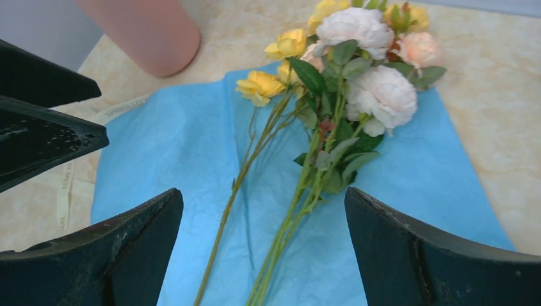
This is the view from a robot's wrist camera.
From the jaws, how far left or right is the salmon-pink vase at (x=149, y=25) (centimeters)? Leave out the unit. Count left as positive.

+17

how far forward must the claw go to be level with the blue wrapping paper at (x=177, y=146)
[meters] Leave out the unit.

0.21

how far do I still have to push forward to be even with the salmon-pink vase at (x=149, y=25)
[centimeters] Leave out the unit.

32

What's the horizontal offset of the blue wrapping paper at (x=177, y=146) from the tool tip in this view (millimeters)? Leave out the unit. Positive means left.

+140

